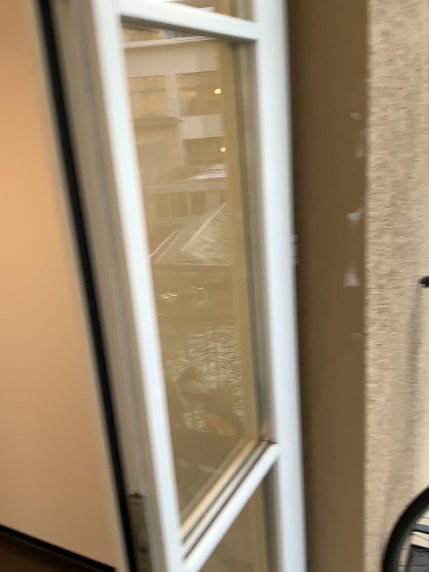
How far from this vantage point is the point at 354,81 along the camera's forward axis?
3.29 ft

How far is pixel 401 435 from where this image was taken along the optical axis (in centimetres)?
168

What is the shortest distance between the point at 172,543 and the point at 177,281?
0.78 meters

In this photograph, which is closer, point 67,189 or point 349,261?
point 67,189

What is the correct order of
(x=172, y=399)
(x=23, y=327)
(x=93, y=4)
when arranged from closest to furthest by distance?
(x=93, y=4)
(x=172, y=399)
(x=23, y=327)

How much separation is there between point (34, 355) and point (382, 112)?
137 centimetres

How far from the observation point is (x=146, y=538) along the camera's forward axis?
2.53ft

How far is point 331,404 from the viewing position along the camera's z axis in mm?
1230

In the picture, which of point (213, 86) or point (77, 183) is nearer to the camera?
point (77, 183)

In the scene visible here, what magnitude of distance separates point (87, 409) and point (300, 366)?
90 centimetres

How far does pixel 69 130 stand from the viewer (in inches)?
24.0

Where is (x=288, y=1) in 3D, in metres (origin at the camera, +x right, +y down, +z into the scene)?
(0.14, -0.53, 1.02)

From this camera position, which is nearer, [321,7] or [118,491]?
[118,491]

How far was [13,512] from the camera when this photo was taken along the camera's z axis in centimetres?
225

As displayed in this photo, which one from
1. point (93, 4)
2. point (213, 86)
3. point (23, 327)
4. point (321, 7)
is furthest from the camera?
point (23, 327)

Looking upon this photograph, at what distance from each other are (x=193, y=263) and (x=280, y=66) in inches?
22.1

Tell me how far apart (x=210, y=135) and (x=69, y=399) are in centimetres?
107

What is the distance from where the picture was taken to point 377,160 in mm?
1094

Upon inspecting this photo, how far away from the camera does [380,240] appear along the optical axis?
117 centimetres

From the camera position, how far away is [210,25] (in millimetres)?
765

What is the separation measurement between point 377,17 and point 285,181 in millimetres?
350

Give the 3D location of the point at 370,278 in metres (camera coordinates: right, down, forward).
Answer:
(0.32, -0.01, 1.12)

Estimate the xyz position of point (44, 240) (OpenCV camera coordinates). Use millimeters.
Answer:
(-521, -139, 1677)
